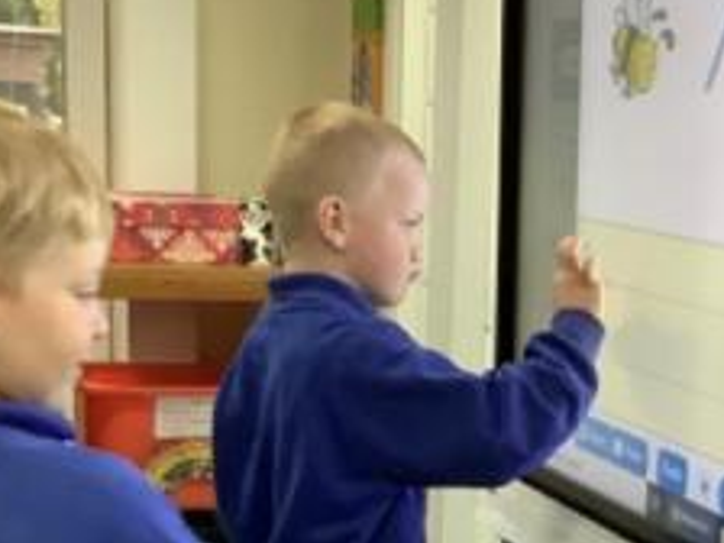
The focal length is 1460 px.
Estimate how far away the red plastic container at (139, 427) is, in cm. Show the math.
Endpoints: (183, 362), (183, 510)
True size ≈ 21.9 cm
Apparent size = 510 - 362 = 148 px
Distance from the camera = focal length × true size / apparent size = 1460 × 21.9 / 148 = 216.0 cm
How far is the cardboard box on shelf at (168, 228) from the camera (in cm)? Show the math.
Endpoints: (114, 227), (239, 228)
True size ≈ 18.9 cm
Apparent size = √((239 - 114)² + (228 - 227)²) = 125 px
Distance from the camera = focal length × true size / apparent size = 1460 × 18.9 / 125 = 220.8 cm
